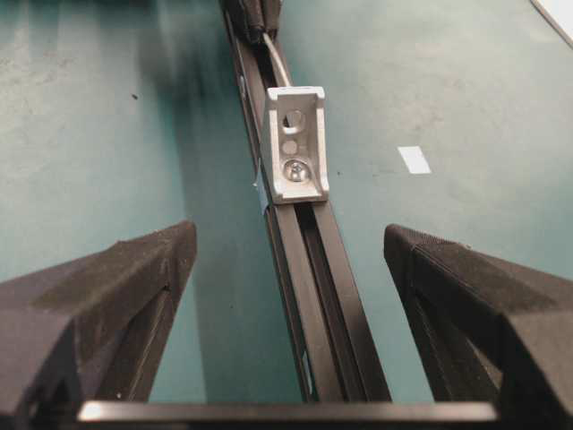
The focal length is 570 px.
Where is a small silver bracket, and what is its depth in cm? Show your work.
Position in the image: (293, 151)
Edge pixels: (291, 87), (296, 202)
Size in the image = √((296 - 291)² + (202 - 87)²) = 115 px
Real size ≈ 3.7 cm
Depth = focal length · real size / size in the image = 570 · 3.7 / 115 = 18.3 cm
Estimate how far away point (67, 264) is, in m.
0.116
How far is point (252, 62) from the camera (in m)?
0.241
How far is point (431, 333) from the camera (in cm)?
13.4
